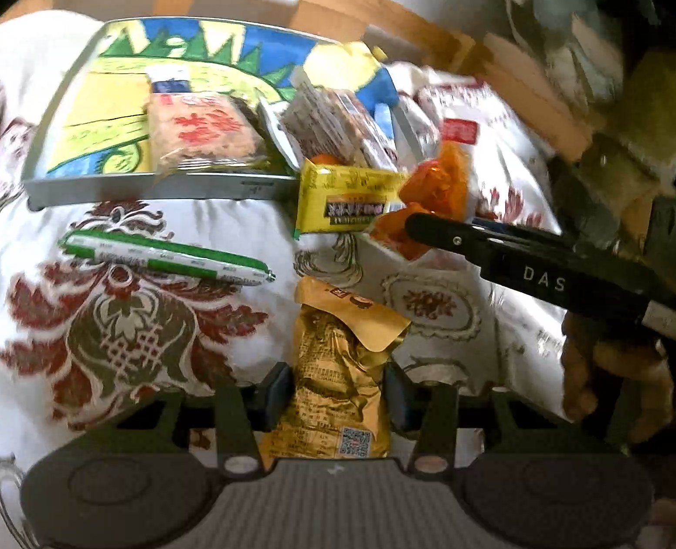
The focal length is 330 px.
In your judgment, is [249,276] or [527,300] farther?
[527,300]

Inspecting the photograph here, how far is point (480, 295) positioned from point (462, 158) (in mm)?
119

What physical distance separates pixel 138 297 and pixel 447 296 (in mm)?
207

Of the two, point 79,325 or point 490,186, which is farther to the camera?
point 490,186

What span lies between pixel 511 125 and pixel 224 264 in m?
0.434

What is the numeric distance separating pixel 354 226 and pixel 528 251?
0.489ft

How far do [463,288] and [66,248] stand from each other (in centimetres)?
28.1

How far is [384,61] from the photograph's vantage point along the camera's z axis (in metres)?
0.470

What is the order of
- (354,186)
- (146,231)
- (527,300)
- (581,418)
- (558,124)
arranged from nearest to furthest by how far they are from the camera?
(581,418), (146,231), (354,186), (527,300), (558,124)

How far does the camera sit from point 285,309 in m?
0.200

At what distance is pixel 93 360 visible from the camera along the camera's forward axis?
0.128 meters

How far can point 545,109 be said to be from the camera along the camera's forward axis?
1.388 feet

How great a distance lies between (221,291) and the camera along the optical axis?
0.619 feet

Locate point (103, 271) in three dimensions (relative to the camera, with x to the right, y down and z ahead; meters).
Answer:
(-0.141, -0.004, 0.158)

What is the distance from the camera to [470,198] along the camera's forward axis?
0.179 m

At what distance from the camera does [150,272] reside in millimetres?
174

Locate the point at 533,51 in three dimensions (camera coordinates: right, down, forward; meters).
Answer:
(0.353, -0.413, 0.401)

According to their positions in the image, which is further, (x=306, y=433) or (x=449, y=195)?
(x=449, y=195)

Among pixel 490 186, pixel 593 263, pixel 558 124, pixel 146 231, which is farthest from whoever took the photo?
pixel 558 124

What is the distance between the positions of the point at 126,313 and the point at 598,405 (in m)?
0.278

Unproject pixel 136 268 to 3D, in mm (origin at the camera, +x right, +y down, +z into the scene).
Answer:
(-123, -5, 171)

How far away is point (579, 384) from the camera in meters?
0.147

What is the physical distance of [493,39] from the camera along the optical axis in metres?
0.476
